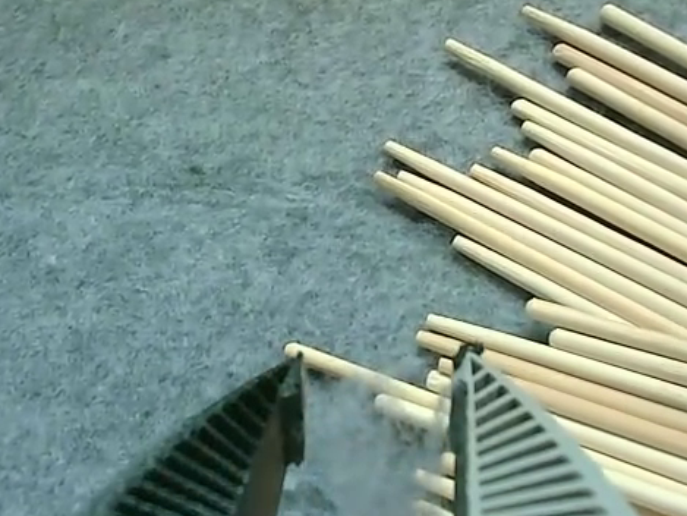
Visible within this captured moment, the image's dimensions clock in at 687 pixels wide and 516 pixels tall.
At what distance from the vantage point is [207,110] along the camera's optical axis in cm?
25.3

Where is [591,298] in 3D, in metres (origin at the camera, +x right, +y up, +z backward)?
(0.067, -0.011, -0.182)

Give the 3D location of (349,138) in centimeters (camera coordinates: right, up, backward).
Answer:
(0.2, 4.2, -23.1)

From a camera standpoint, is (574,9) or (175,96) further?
(175,96)

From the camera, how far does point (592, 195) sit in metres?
0.194

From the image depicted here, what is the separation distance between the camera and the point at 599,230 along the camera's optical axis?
0.191 m

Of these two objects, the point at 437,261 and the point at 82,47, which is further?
the point at 82,47

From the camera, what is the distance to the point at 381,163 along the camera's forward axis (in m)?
0.223

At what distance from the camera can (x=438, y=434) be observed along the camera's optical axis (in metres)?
0.178

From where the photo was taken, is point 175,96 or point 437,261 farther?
point 175,96

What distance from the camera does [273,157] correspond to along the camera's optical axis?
23.5cm

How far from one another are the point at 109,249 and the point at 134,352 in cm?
4.3

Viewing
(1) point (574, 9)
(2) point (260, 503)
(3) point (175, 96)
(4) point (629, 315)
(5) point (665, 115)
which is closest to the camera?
(2) point (260, 503)

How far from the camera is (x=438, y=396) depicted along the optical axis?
0.180 metres

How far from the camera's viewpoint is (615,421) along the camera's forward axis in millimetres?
165

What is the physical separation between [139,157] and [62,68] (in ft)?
0.231

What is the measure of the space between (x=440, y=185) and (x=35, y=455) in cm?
15.3

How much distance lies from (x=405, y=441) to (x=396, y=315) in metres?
0.037

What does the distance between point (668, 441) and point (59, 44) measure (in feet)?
0.914

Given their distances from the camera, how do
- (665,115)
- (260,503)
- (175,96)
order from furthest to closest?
1. (175,96)
2. (665,115)
3. (260,503)

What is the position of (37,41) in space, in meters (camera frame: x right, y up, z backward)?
(-0.138, 0.097, -0.296)

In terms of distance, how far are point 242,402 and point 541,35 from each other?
0.177m

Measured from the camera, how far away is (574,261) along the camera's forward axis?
0.187 meters
